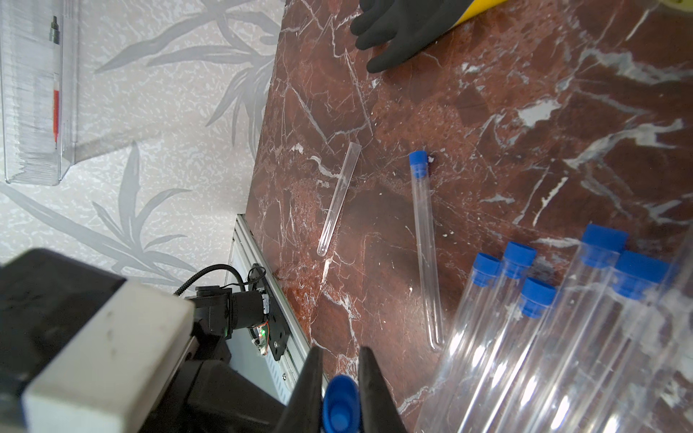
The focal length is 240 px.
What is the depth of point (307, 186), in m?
0.40
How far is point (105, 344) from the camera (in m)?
0.06
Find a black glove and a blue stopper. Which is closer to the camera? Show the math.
Black glove: pixel (408, 21), depth ≈ 21.6 cm
Blue stopper: pixel (487, 265), depth ≈ 16.8 cm
Depths: 16.8 < 21.6
Answer: blue stopper
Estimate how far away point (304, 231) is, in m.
0.40
